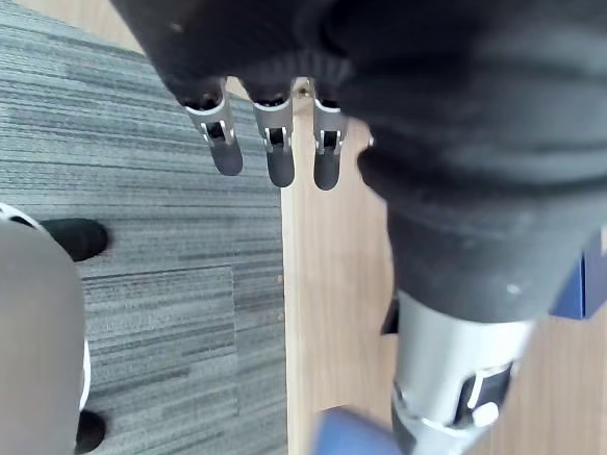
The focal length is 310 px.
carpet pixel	(162, 191)
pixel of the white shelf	no white shelf visible
